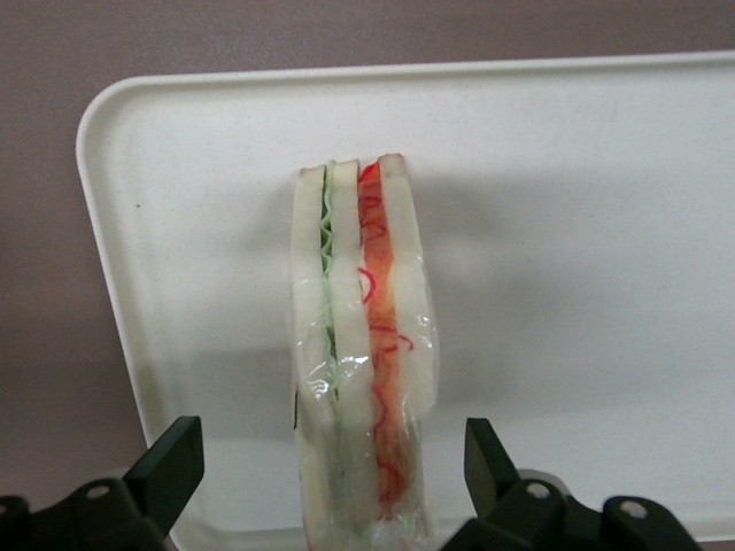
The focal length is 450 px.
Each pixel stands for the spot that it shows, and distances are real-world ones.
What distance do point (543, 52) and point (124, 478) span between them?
217 millimetres

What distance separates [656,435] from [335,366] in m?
0.214

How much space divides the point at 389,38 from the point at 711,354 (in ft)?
0.765

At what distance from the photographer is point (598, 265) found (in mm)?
221

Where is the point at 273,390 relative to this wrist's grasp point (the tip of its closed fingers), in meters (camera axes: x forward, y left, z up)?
(0.073, 0.039, -0.006)

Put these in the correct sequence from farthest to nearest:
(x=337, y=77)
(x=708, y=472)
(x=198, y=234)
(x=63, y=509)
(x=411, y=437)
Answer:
1. (x=708, y=472)
2. (x=198, y=234)
3. (x=337, y=77)
4. (x=411, y=437)
5. (x=63, y=509)

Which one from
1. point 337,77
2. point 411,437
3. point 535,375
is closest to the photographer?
point 411,437

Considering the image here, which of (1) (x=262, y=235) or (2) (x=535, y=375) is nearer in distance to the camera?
(1) (x=262, y=235)

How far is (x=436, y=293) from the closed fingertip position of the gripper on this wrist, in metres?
0.088

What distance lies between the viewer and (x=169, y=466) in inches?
4.87

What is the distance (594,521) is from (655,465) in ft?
0.686

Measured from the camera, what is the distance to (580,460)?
0.259m

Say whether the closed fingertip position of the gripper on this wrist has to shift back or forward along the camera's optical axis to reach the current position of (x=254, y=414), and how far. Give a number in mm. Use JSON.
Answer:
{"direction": "forward", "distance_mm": 77}

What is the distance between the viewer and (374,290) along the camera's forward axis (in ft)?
0.531

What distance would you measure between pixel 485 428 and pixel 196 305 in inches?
5.93

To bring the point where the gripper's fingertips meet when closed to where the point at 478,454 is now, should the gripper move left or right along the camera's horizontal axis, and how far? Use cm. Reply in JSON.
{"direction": "right", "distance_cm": 4.3}

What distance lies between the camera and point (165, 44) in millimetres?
185

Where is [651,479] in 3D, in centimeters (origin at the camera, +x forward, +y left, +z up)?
(26.6, -16.9, -11.9)

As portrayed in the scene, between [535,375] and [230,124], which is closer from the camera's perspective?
[230,124]

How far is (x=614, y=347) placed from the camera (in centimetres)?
23.6

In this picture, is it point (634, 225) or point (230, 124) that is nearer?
point (230, 124)

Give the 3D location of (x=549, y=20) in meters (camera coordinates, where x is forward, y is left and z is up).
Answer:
(0.187, -0.076, 0.111)

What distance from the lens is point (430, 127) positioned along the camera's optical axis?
19.7cm

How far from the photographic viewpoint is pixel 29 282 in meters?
0.216

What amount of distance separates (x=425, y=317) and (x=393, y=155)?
8.0cm

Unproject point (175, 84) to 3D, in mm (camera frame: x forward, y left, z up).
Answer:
(183, 81, 82)

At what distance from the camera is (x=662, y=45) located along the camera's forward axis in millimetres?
191
